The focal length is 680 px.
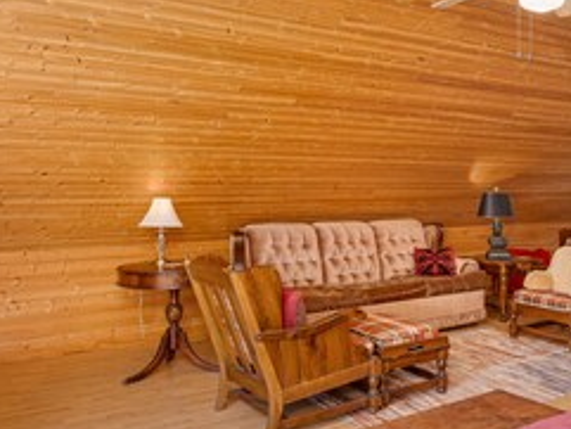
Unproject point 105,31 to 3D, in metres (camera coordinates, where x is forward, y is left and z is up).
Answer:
(4.06, 0.98, 1.04)

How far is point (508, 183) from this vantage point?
24.2ft

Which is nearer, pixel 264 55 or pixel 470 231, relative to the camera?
pixel 264 55

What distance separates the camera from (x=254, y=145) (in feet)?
17.9

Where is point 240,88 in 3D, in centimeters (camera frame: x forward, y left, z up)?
(480, 28, 88)

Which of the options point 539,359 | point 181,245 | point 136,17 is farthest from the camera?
point 181,245

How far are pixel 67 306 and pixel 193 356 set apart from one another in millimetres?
1229

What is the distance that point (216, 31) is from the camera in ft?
13.9

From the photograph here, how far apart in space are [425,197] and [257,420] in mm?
3601

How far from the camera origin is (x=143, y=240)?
6117 mm

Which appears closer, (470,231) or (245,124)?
(245,124)

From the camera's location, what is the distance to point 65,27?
396cm

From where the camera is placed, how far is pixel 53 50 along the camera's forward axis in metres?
4.11

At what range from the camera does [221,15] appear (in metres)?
4.10

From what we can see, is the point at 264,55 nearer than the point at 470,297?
Yes

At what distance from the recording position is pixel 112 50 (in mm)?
4201

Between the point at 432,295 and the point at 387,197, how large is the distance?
3.99 feet

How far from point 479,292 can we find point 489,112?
5.79 feet

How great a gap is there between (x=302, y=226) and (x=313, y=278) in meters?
0.49

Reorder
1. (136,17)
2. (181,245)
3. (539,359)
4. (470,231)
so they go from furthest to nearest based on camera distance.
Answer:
(470,231), (181,245), (539,359), (136,17)

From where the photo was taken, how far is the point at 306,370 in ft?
13.3

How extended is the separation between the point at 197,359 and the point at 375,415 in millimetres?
1763

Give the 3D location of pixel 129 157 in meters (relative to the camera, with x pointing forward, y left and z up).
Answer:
(5.20, 1.08, 0.43)
